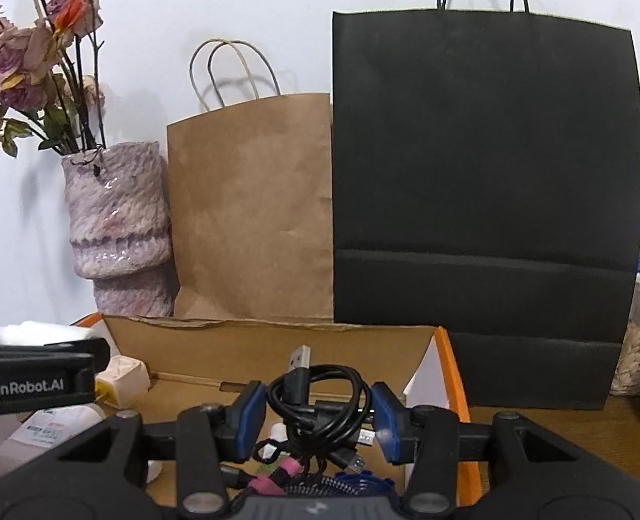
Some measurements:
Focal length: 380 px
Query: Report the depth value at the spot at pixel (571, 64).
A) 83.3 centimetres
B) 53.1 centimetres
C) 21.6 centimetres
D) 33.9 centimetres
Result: C
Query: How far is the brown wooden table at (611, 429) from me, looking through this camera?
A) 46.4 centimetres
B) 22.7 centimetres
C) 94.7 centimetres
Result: B
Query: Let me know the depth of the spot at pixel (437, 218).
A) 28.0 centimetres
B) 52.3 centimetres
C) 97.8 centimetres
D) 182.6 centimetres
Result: A
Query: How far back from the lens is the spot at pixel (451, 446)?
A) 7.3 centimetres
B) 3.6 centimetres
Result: A
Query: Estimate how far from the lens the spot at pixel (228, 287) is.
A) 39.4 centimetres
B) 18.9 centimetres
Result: A
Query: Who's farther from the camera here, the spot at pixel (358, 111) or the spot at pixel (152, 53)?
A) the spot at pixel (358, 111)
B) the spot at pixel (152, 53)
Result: B
